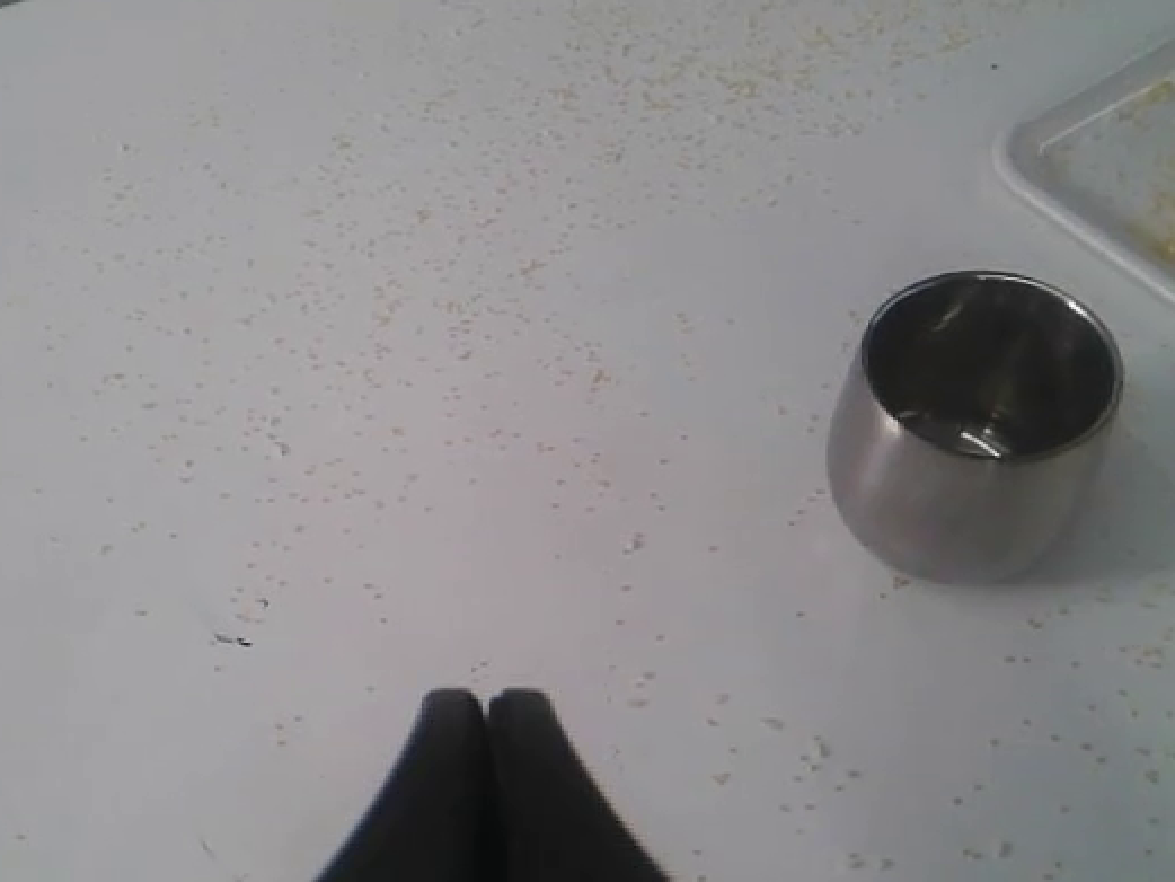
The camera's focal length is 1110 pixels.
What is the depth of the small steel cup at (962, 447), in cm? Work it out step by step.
True span ≈ 9.1 cm
Opposite edges: (915, 574), (1026, 279)
Apparent span = √((1026 - 915)² + (574 - 279)²) = 315 px
Distance = focal length · true span / apparent span = 1110 · 9.1 / 315 = 32.1 cm
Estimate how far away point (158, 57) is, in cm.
57.4
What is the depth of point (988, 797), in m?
0.313
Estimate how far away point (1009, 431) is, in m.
0.347
